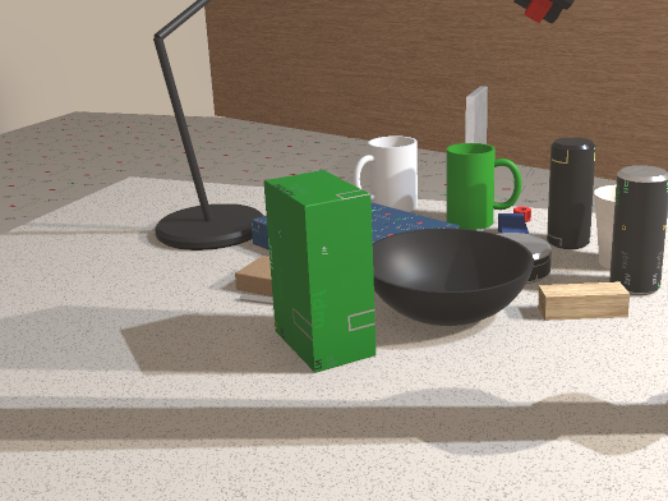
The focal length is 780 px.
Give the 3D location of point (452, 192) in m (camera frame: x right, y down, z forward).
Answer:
(0.162, -0.080, 1.069)

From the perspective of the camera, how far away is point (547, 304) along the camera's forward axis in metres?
0.808

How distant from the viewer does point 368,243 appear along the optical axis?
2.352ft

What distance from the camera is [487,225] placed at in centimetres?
107.8

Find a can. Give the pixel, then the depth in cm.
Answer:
(571, 192), 96.1 cm

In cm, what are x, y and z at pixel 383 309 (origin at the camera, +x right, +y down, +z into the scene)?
(5.4, 6.4, 85.5)

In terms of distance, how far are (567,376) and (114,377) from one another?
0.419 meters

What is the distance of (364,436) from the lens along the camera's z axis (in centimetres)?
64.0

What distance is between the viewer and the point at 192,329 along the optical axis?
0.832 m

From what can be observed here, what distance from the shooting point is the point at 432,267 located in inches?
35.56

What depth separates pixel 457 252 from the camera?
0.905 m

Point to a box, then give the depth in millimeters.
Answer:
(322, 267), 703 millimeters

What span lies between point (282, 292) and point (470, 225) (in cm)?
39.0

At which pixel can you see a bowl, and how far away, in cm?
(450,271), 90.0 cm

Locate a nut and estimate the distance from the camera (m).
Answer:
[538,8], 0.295 m

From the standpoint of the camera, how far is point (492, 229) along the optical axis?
3.518 feet
